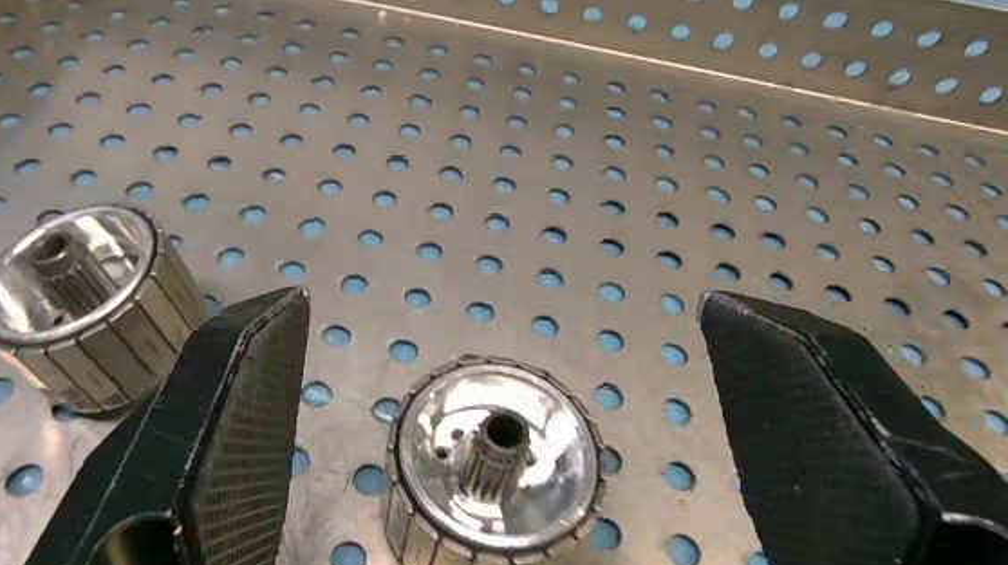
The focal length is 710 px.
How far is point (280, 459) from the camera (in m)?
0.091
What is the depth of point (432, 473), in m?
0.114
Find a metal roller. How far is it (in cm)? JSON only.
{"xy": [91, 302], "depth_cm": 13.0}
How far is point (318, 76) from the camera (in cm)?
22.1
